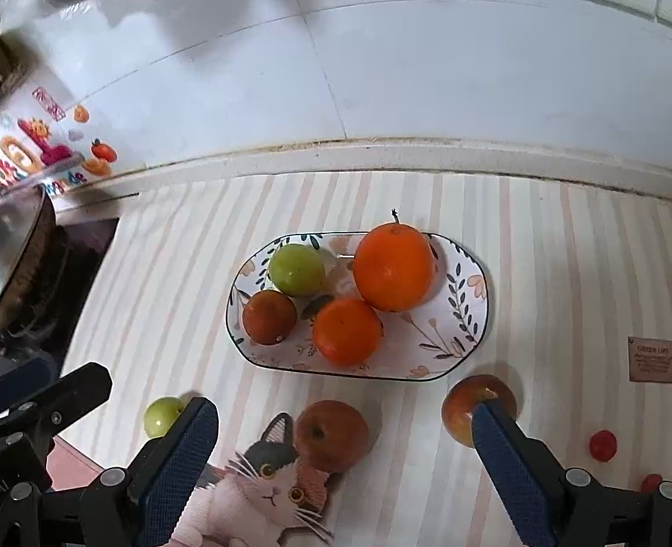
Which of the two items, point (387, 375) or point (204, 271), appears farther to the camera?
point (204, 271)

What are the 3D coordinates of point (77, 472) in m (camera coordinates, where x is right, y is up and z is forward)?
(-0.380, -0.277, 0.364)

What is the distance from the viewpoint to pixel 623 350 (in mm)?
277

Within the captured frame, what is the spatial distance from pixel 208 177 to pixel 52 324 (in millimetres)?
392

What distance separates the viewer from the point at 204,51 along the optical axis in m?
0.347

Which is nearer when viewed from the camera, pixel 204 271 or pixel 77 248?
pixel 204 271

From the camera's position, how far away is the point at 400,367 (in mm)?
322

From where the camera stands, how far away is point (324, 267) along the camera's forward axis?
37.1 centimetres

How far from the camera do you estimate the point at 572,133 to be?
33.8 cm

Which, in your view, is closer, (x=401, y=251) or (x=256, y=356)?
(x=401, y=251)

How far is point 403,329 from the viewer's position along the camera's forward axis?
13.69 inches

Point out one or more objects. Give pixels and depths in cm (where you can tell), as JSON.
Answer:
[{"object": "lidded wok", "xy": [3, 269]}, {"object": "floral plate", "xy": [463, 316], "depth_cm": 33.2}, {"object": "green apple", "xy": [295, 269], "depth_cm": 35.9}, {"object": "small green fruit", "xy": [163, 414], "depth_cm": 32.6}]

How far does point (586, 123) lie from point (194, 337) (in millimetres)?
538

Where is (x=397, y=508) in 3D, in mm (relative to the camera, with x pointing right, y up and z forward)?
(55, -209, 271)

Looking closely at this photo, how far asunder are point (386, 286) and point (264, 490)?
23.2cm

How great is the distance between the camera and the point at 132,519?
0.057m

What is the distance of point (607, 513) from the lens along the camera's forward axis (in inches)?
1.91

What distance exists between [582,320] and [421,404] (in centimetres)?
18.9
